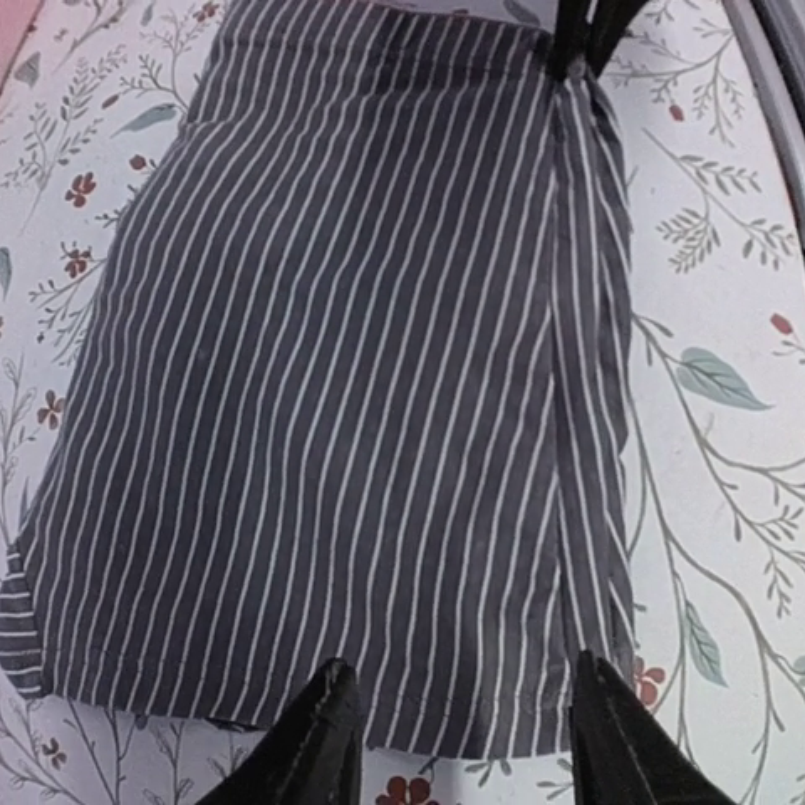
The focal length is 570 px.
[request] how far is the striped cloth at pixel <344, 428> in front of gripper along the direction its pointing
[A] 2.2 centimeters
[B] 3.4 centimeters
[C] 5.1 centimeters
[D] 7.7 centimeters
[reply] [D] 7.7 centimeters
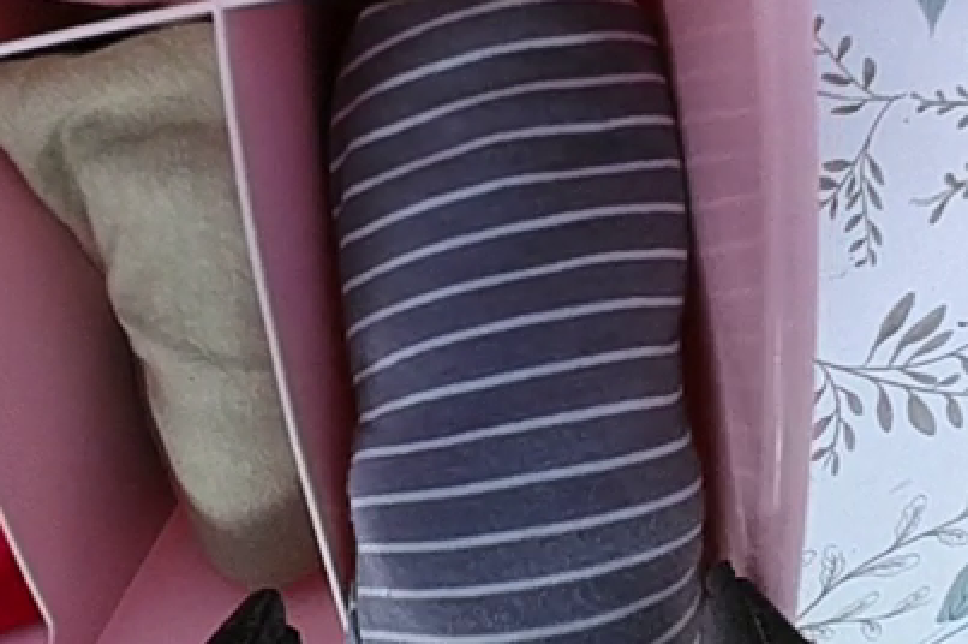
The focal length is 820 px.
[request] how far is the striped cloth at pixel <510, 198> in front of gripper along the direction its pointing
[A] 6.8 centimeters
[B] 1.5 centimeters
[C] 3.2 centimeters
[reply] [C] 3.2 centimeters
